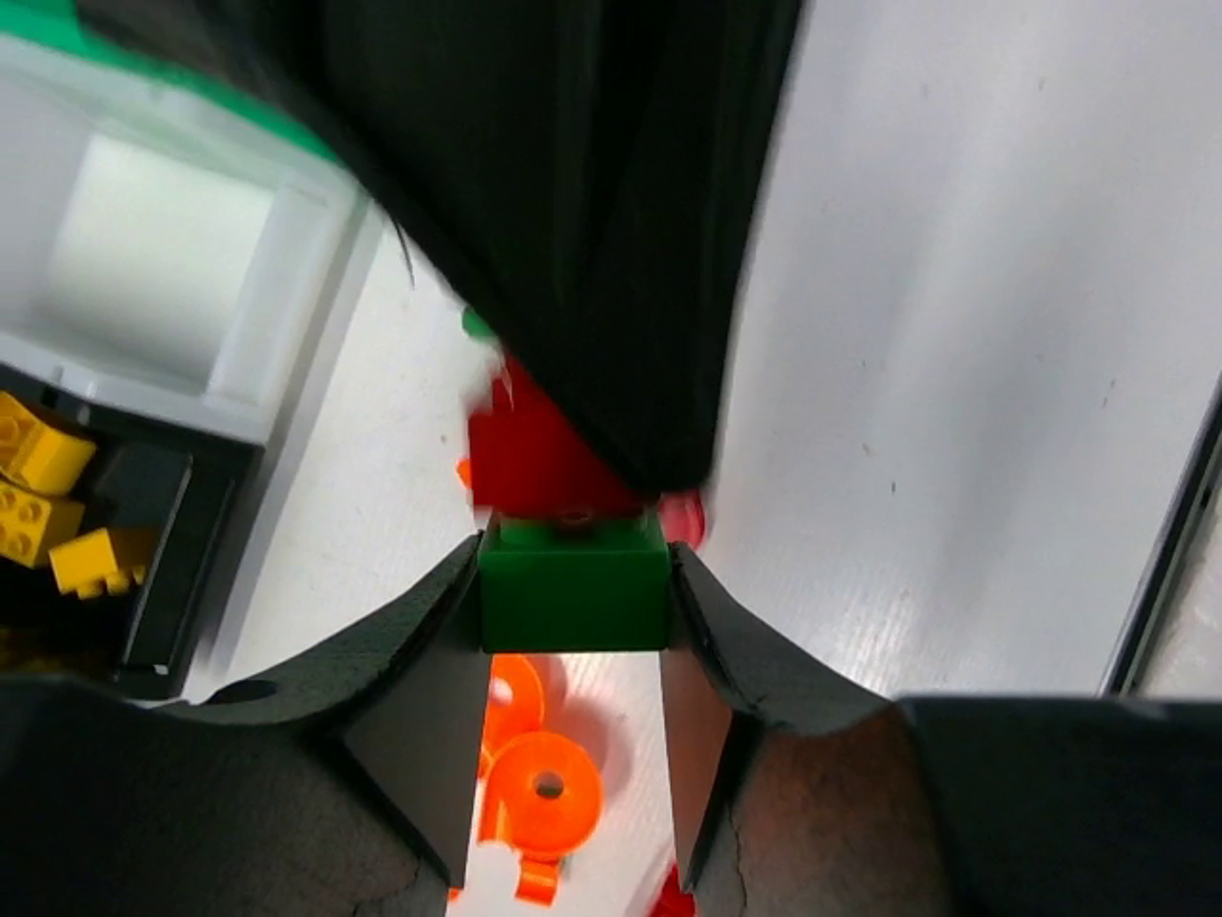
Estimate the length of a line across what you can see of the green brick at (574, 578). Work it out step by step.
Actual size ~ 2.0 cm
Edges: (574, 534), (575, 649)
Size in the image = sqrt((575 - 574)**2 + (649 - 534)**2) = 115 px
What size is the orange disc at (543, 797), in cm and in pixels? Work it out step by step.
Actual size ~ 4.8 cm
Edges: (534, 856), (553, 733)
Size in the image = sqrt((553 - 534)**2 + (856 - 733)**2) = 124 px
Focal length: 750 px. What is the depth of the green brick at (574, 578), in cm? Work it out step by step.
Distance = focal length * actual size / size in the image = 750 * 2.0 / 115 = 13.0 cm
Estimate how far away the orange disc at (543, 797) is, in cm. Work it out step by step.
Distance = focal length * actual size / size in the image = 750 * 4.8 / 124 = 29.0 cm
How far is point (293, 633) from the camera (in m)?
0.34
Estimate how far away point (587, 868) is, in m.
0.31
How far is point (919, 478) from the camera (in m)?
0.29
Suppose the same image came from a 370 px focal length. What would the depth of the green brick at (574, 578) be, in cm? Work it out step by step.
Distance = focal length * actual size / size in the image = 370 * 2.0 / 115 = 6.4 cm
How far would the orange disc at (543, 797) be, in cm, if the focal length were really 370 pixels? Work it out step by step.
Distance = focal length * actual size / size in the image = 370 * 4.8 / 124 = 14.3 cm
